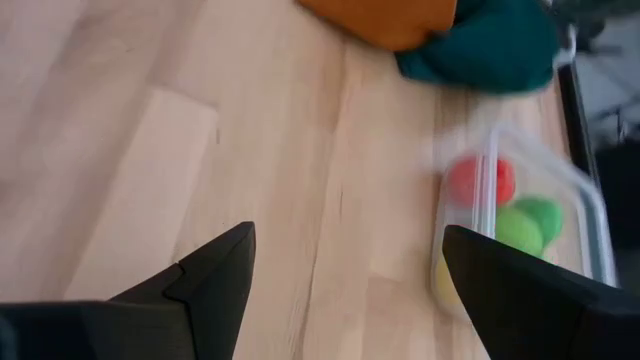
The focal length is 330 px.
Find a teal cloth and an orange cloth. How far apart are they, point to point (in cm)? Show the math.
Teal cloth: pixel (492, 56), depth ≈ 32.0 cm
Orange cloth: pixel (394, 24), depth ≈ 29.4 cm
Offset in the image plane ≈ 10.5 cm
Depth offset = 32.0 - 29.4 = 2.6 cm
Total distance = √(offset in the image plane² + depth offset²) = √(10.5² + 2.6²) = 10.8 cm
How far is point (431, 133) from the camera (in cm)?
33.3
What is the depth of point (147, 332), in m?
0.047
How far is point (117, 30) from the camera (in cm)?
20.9
